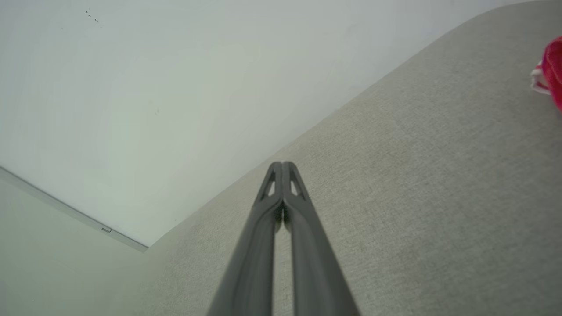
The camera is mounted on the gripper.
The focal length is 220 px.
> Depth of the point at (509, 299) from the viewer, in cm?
The depth is 11.4 centimeters.
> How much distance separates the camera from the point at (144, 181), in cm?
Roughly 76.8 centimeters.
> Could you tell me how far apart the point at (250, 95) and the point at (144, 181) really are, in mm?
Close to 513 millimeters.
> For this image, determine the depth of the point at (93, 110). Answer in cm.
The point at (93, 110) sits about 62.7 centimeters away.
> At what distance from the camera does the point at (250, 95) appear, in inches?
It's roughly 23.5 inches from the lens.
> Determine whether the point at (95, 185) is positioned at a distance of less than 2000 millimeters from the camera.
Yes.
